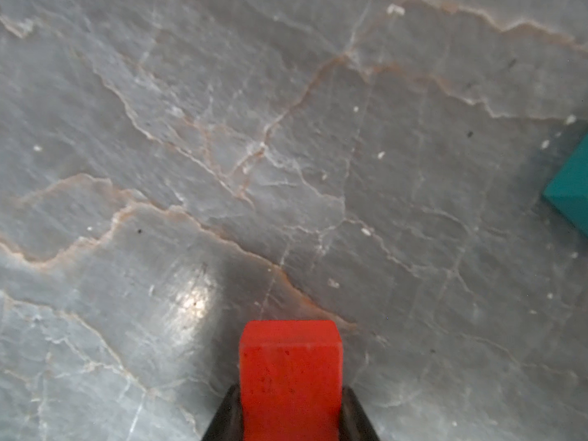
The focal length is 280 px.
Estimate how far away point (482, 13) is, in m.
0.078
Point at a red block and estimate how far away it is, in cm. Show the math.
Pixel: (289, 352)
Edges: (241, 403), (340, 403)
Size in the image = 340 - 241 = 99 px
Physical size ≈ 2.8 cm
Depth = focal length * physical size / size in the image = 280 * 2.8 / 99 = 7.9 cm
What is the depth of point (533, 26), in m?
0.080
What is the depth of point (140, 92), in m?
0.077
